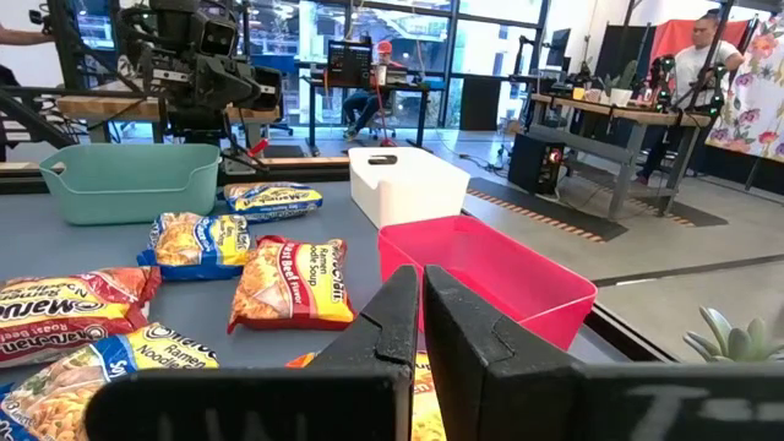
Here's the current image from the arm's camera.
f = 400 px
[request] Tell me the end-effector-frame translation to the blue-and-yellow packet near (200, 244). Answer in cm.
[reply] 21.1 centimeters left / 11.8 centimeters down / 28.8 centimeters forward
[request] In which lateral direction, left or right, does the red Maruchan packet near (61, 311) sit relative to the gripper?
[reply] left
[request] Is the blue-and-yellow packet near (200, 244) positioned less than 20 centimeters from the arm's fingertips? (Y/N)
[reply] N
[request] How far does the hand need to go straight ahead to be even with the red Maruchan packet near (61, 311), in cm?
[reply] 15.3 centimeters
